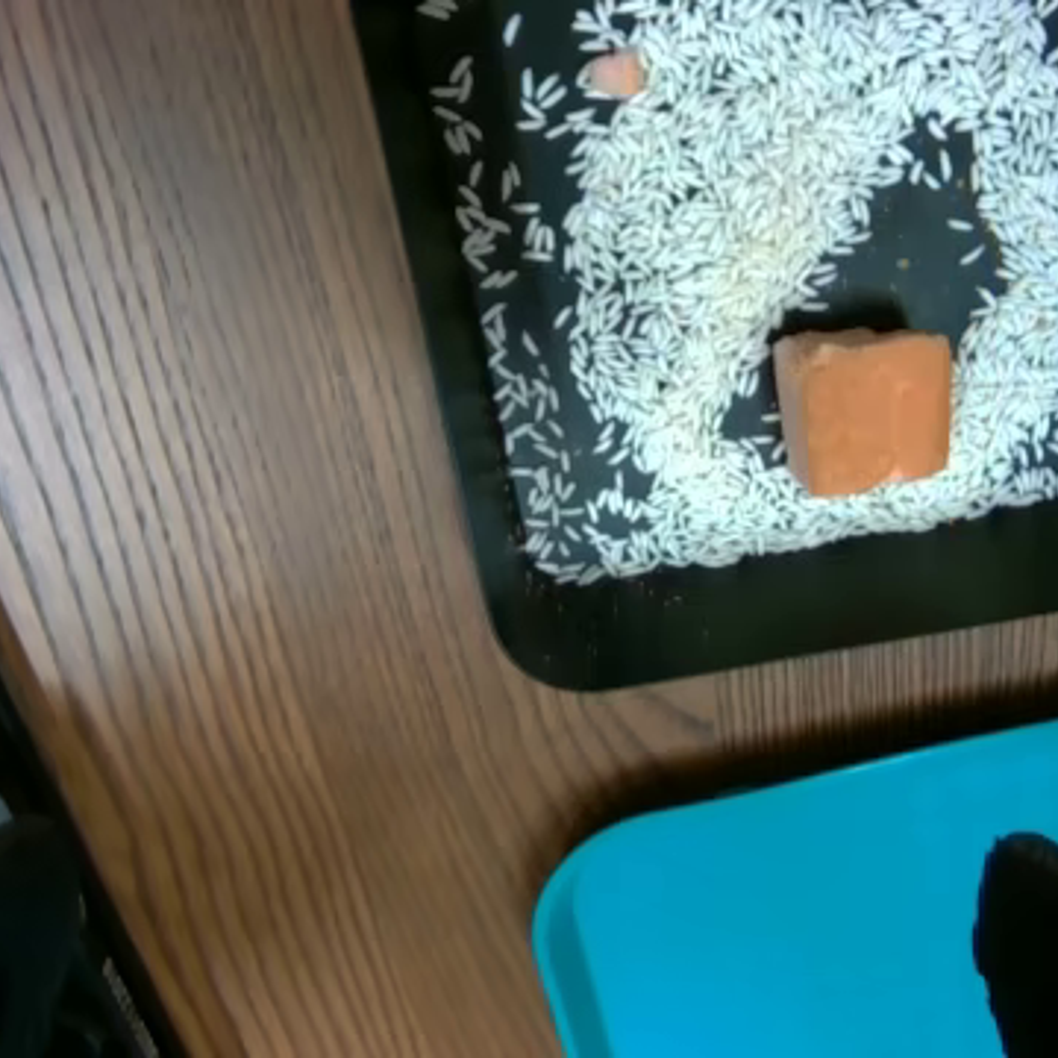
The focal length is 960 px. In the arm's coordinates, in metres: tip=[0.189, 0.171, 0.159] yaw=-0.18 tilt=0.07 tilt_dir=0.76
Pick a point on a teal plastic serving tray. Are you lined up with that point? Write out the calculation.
Teal plastic serving tray: pixel (750, 924)
Spot straight below the gripper: (499, 415)
Offset right in the image ≈ 0.087 m
Offset up in the image ≈ -0.179 m
Image right, in the arm's axes = (cos(yaw), sin(yaw)) = (cos(-0.18), sin(-0.18)) = (0.984, -0.179)
Image up, in the arm's axes = (-sin(yaw), cos(yaw)) = (0.179, 0.984)
Move = offset right × image right + offset up × image up = 0.087 × (0.984, -0.179) + (-0.179) × (0.179, 0.984) = (0.054, -0.192) m
Target = tip + move = (0.189, 0.171) + (0.054, -0.192) = (0.243, -0.021) m
Length of the move = √(0.054² + (-0.192)²) = 0.199 m
Lined up (within 0.02 m)? 0.199 ≥ 0.02, so no
